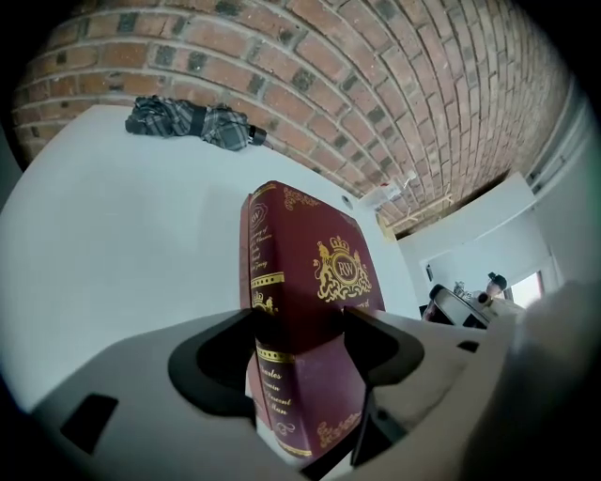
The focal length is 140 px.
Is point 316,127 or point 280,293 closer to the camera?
point 280,293

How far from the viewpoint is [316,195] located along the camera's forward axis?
34.6 cm

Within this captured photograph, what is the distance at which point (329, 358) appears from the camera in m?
0.095

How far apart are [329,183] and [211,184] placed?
13.78 inches

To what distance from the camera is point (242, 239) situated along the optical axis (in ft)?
0.529

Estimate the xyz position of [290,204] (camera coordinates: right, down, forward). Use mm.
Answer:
(-7, -34, 126)

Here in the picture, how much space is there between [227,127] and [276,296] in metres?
0.280

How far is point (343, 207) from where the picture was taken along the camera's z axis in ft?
1.361

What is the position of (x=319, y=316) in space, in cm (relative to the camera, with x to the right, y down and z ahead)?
(1.7, 5.9, 10.4)

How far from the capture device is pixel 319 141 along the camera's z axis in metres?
0.325

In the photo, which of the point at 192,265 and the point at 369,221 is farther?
the point at 369,221

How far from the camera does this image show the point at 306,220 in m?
0.128

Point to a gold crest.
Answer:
[345, 271]

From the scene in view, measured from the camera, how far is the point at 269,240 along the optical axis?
0.360 ft

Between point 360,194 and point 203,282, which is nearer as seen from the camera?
point 203,282

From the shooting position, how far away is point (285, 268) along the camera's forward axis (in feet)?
0.345

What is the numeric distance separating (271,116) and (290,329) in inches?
14.68

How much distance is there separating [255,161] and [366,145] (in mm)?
321

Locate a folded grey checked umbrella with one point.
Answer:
(192, 121)
